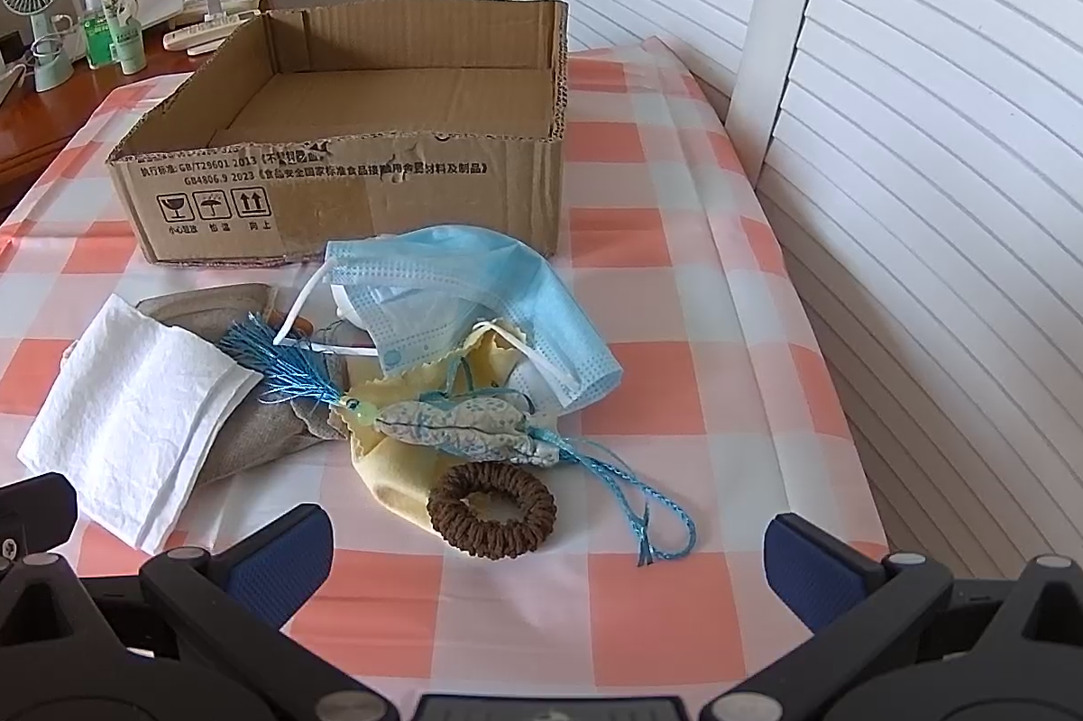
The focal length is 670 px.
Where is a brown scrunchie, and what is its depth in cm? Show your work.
Location: (455, 520)
Edges: (428, 510), (555, 510)
Size in the image = 555 - 428 = 127 px
True size: about 4.8 cm
Distance = focal length * true size / size in the image = 670 * 4.8 / 127 = 25.3 cm
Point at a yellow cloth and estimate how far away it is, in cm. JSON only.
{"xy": [400, 471], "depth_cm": 26.2}
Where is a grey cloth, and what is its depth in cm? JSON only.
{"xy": [260, 431], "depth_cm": 26.4}
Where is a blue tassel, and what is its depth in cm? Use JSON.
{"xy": [295, 373], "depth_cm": 27.8}
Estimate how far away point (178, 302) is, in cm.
31.1
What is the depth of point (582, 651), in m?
0.23
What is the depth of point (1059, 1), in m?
0.23
